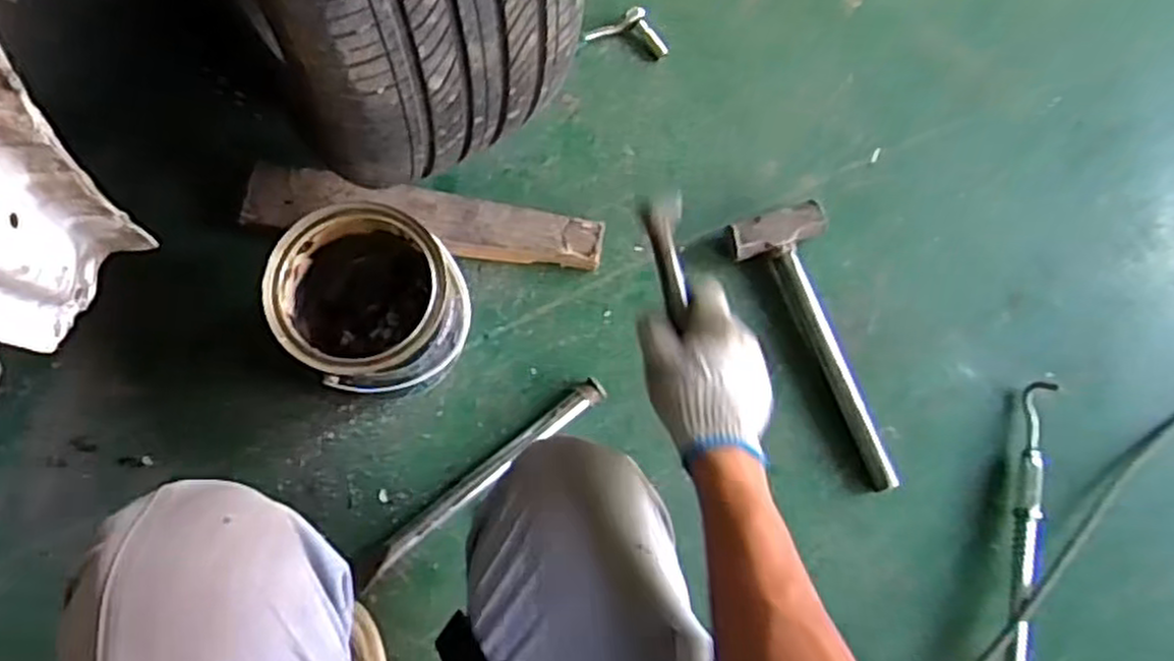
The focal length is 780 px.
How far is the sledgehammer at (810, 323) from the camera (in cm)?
84.2
